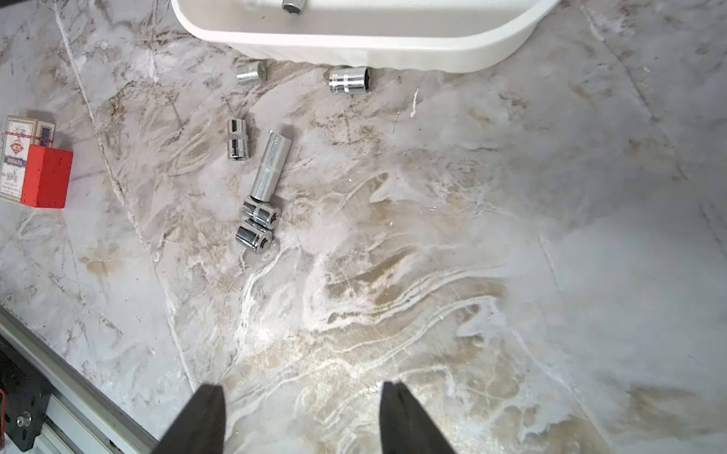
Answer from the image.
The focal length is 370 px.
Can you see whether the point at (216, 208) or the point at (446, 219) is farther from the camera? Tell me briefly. The point at (216, 208) sits farther back.
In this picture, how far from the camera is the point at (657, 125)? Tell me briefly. Looks like 218 mm.
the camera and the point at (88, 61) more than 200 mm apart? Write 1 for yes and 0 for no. 1
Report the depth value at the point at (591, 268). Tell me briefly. It's 226 mm away.
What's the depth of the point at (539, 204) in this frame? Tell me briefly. The point at (539, 204) sits about 232 mm away.
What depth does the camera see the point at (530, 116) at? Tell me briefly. It's about 232 mm away.
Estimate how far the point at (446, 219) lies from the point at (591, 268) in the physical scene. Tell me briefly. Looks like 78 mm.
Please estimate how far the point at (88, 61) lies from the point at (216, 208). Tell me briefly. It's about 233 mm.
